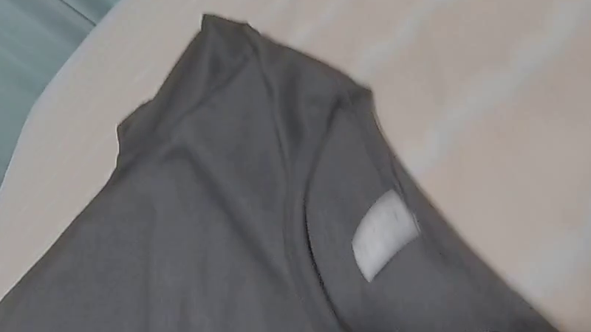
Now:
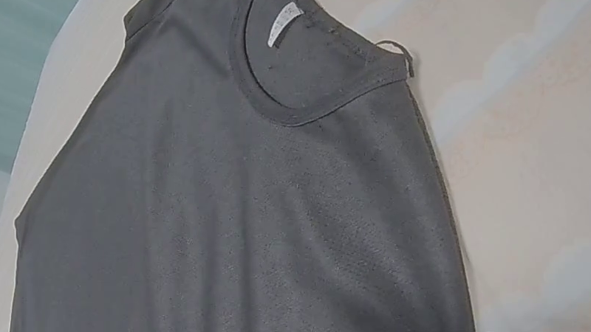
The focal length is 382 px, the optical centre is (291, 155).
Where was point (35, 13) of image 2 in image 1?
[19, 67]
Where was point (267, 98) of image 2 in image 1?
out of view
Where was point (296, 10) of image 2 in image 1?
[410, 222]
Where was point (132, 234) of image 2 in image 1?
out of view
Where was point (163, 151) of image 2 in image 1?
out of view
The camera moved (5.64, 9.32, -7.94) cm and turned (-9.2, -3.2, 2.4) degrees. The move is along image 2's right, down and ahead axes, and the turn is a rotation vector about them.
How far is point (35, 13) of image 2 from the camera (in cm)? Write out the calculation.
In image 1: (19, 67)
Lens distortion: too large to triangulate
Depth by eye ≈ 156.1 cm
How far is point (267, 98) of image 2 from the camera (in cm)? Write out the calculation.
In image 1: out of view, so can't triangulate
Depth by eye ≈ 22.4 cm
